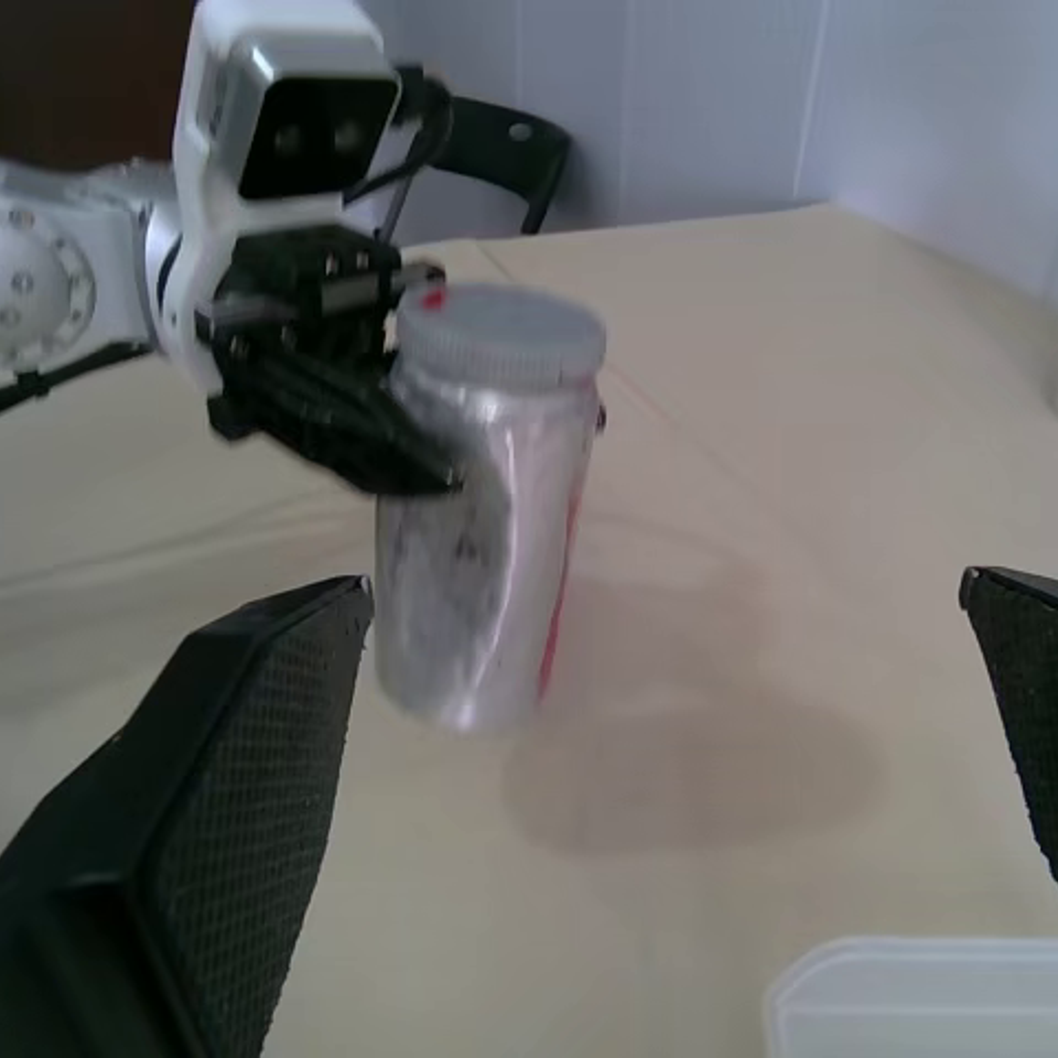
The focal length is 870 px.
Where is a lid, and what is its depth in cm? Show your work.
Location: (468, 331)
Opposite edges: (399, 330), (606, 342)
Size in pixels = sqrt((606 - 399)**2 + (342 - 330)**2) = 207 px
Physical size ~ 5.1 cm
Depth = focal length * physical size / size in pixels = 870 * 5.1 / 207 = 21.4 cm
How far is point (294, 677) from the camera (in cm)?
7.8
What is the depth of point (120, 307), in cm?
25.6
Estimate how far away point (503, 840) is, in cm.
27.0
